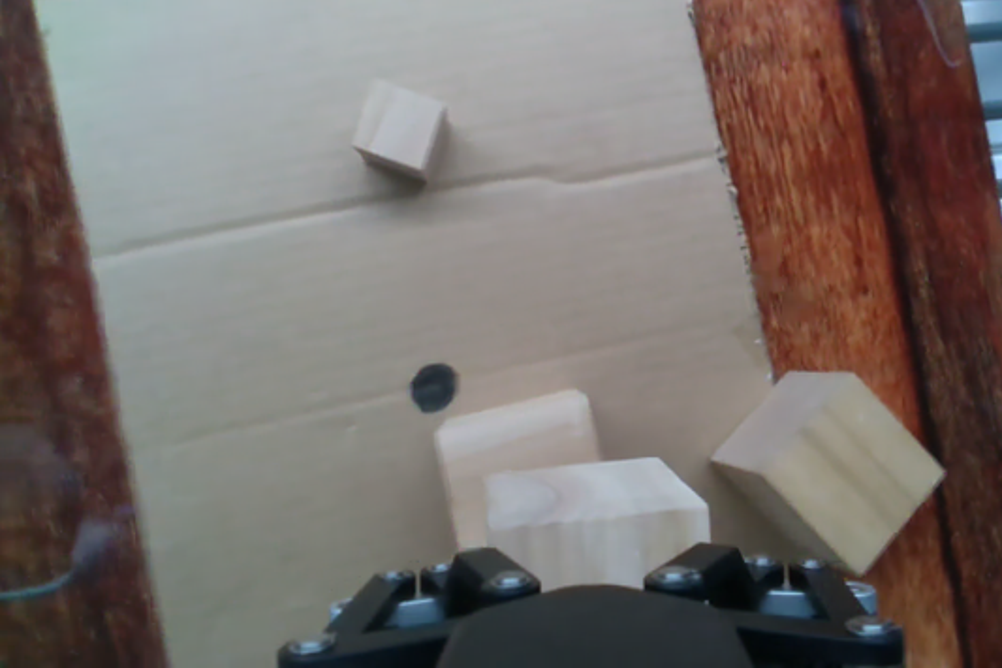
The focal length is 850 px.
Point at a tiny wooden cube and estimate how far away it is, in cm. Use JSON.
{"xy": [837, 473], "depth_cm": 34.7}
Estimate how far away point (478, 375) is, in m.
0.388
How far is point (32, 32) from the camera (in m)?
0.375
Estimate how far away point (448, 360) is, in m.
0.387
